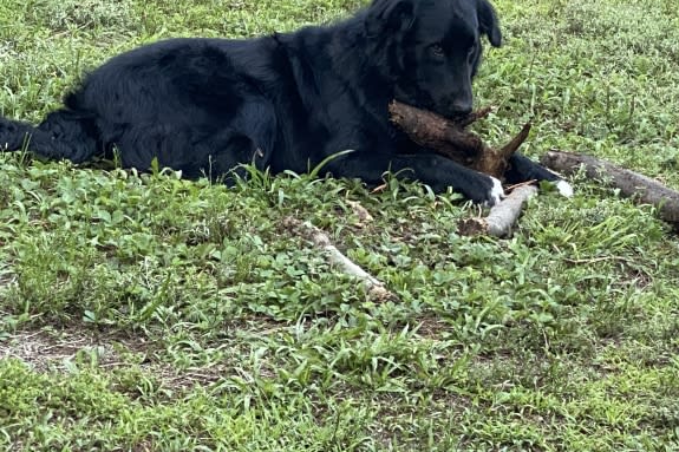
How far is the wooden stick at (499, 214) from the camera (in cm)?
570.7
